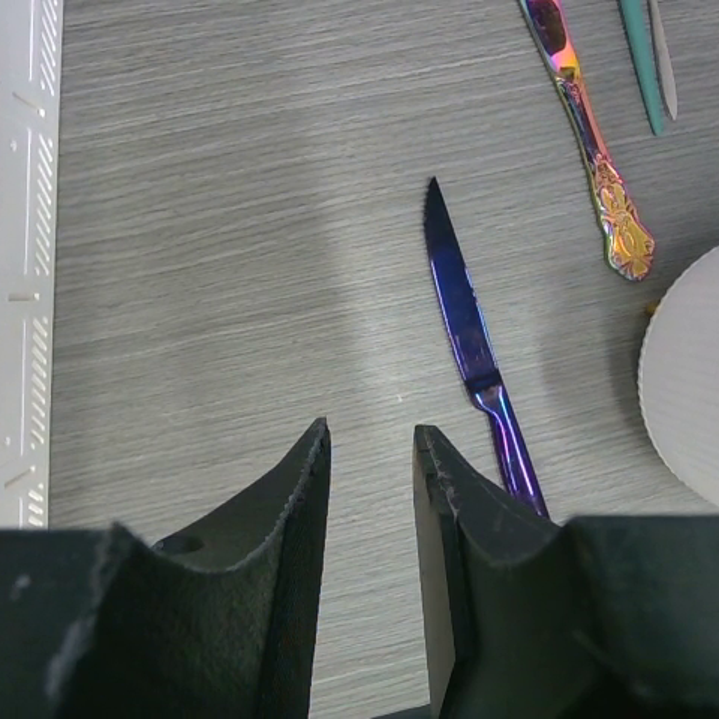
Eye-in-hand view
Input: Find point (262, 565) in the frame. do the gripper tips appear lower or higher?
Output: higher
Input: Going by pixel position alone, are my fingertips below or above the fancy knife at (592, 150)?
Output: below
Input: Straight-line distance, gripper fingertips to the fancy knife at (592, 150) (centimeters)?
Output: 21.9
